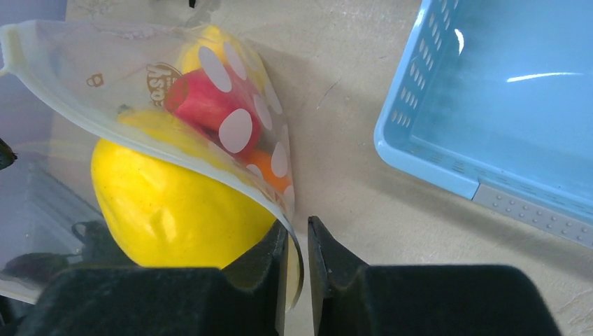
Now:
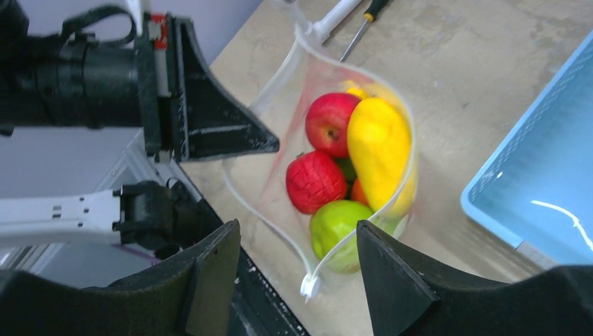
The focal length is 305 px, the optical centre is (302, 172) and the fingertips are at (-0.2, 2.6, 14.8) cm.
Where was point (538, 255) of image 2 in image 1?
[504, 201]
